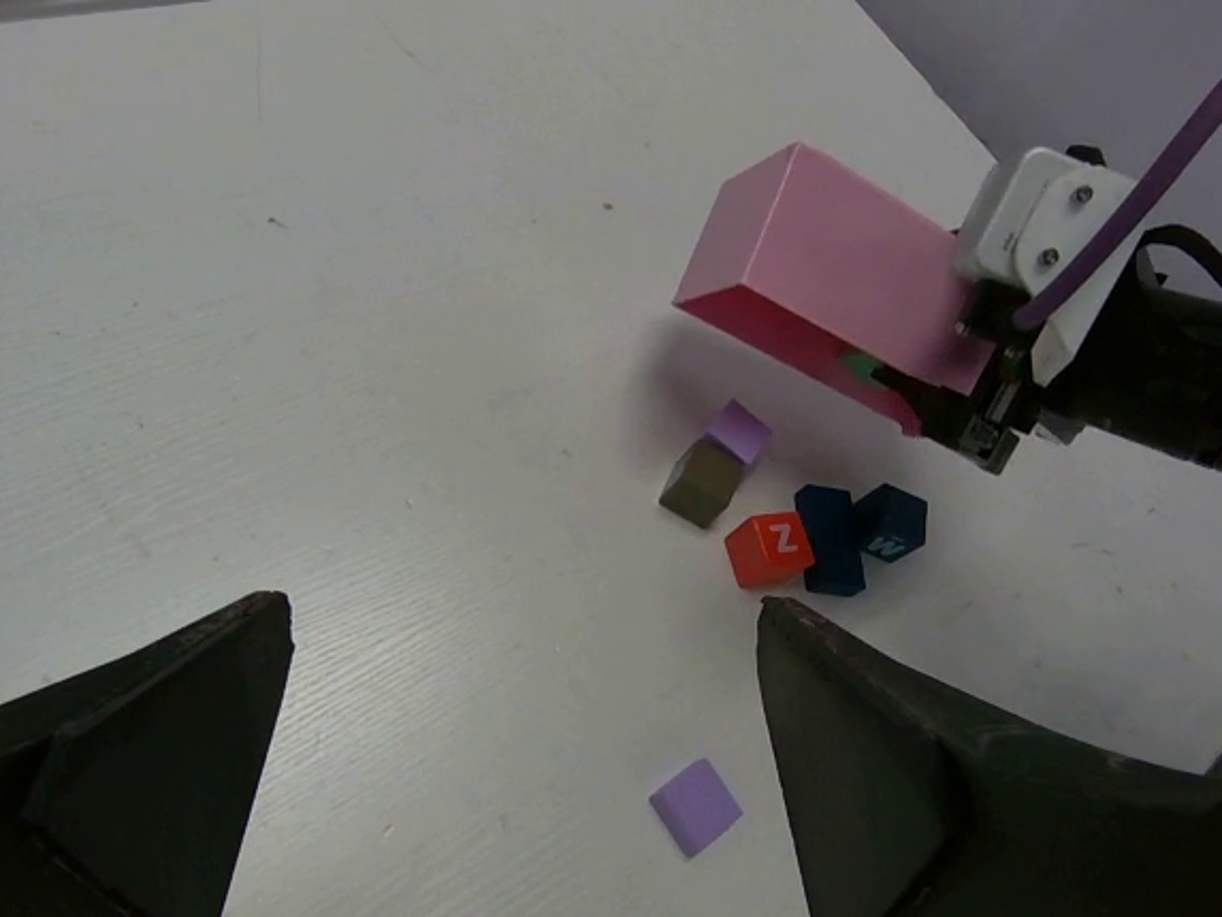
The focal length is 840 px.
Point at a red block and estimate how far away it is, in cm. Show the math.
Location: (766, 549)
Edges: (732, 561), (806, 539)
Size in pixels = √((806 - 732)² + (561 - 539)²) = 77 px
Actual size ≈ 3.9 cm
Depth = focal length · actual size / size in pixels = 840 · 3.9 / 77 = 42.5 cm
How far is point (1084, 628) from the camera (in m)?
0.506
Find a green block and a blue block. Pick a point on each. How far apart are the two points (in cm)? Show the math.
Green block: at (700, 489), depth ≈ 42.4 cm
Blue block: at (824, 506), depth ≈ 46.4 cm
Gap in the image plane ≈ 7.7 cm
Depth gap = 46.4 - 42.4 = 4.0 cm
Distance = √(gap in the image plane² + depth gap²) = √(7.7² + 4.0²) = 8.7 cm
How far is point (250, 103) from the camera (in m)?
0.477
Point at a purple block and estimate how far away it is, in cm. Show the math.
Location: (696, 805)
Edges: (675, 777), (716, 837)
Size in pixels = √((716 - 675)² + (837 - 777)²) = 73 px
Actual size ≈ 3.2 cm
Depth = focal length · actual size / size in pixels = 840 · 3.2 / 73 = 36.8 cm
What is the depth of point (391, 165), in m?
0.490
